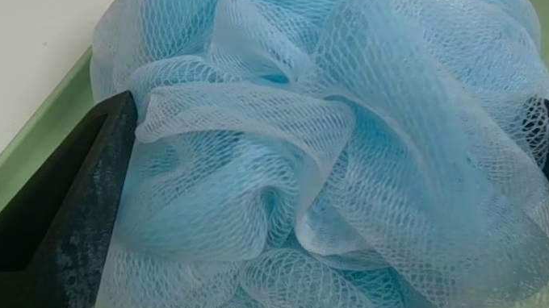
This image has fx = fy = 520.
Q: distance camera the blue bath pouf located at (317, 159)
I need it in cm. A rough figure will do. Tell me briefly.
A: About 9 cm from the camera.
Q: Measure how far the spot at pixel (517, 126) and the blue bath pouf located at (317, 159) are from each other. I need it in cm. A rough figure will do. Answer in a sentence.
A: The distance is about 4 cm.
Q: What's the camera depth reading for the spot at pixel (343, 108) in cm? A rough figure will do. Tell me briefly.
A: 10 cm or so.
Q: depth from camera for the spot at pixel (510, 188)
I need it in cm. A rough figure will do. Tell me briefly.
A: 10 cm from the camera.
